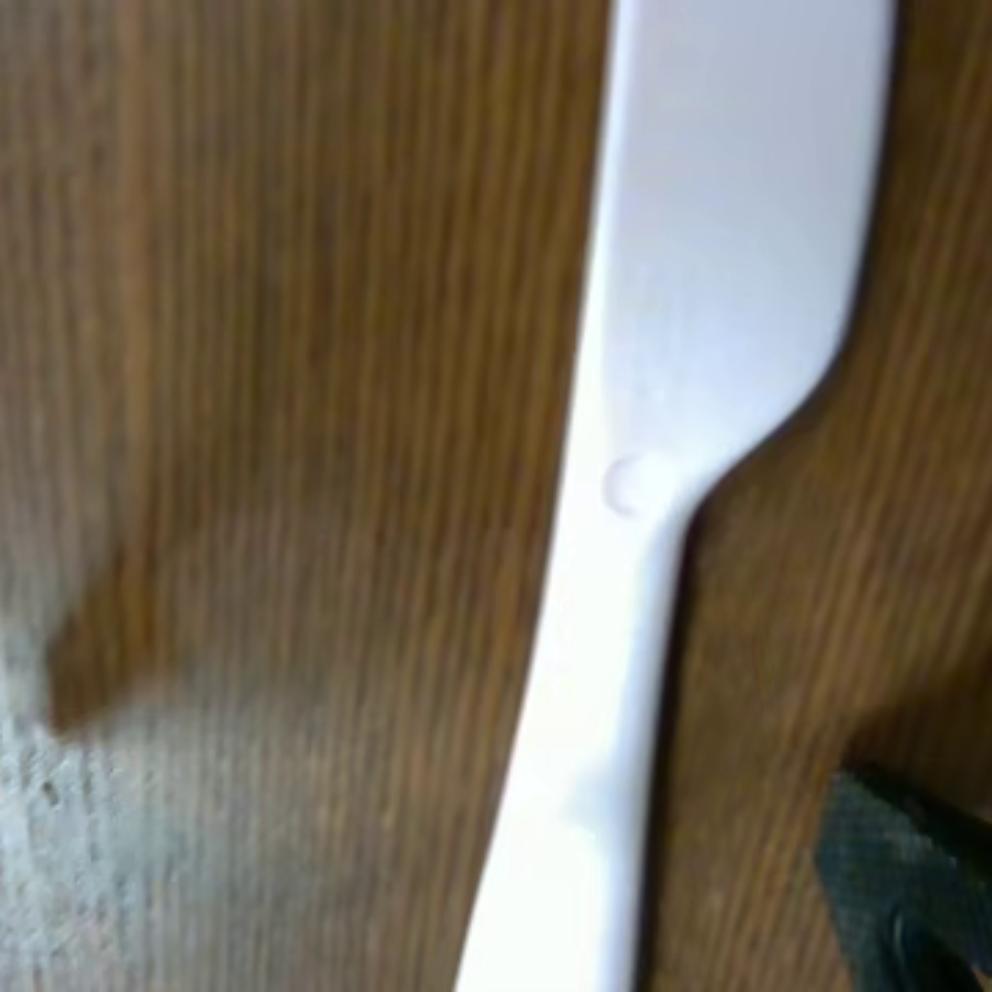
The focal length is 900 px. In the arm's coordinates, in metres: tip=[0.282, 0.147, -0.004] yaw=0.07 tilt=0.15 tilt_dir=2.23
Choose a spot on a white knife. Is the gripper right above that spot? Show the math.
White knife: at (745, 78)
Going straight down, the gripper lands at: (400, 771)
Gap right in the picture: about 0.029 m
Gap up in the picture: about 0.072 m
Picture right, in the arm's axes = (cos(yaw), sin(yaw)) = (cos(0.07), sin(0.07)) = (0.998, 0.070)
Picture up, in the arm's axes = (-sin(yaw), cos(yaw)) = (-0.070, 0.998)
Move = gap right * picture right + gap up * picture up = 0.029 * (0.998, 0.070) + 0.072 * (-0.070, 0.998) = (0.024, 0.074) m
Target = tip + move = (0.282, 0.147) + (0.024, 0.074) = (0.306, 0.221) m
Length of the move = sqrt(0.024^2 + 0.074^2) = 0.078 m
Lined up (within 0.02 m)? 0.078 >= 0.02, so no
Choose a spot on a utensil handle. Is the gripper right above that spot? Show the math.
Utensil handle: at (555, 907)
Going straight down, the gripper lands at: (400, 771)
Gap right in the picture: about 0.018 m
Gap up in the picture: about -0.015 m
Picture right, in the arm's axes = (cos(yaw), sin(yaw)) = (cos(0.07), sin(0.07)) = (0.998, 0.070)
Picture up, in the arm's axes = (-sin(yaw), cos(yaw)) = (-0.070, 0.998)
Move = gap right * picture right + gap up * picture up = 0.018 * (0.998, 0.070) + (-0.015) * (-0.070, 0.998) = (0.019, -0.014) m
Target = tip + move = (0.282, 0.147) + (0.019, -0.014) = (0.301, 0.133) m
Length of the move = sqrt(0.019^2 + (-0.014)^2) = 0.024 m
Lined up (within 0.02 m)? 0.024 >= 0.02, so no
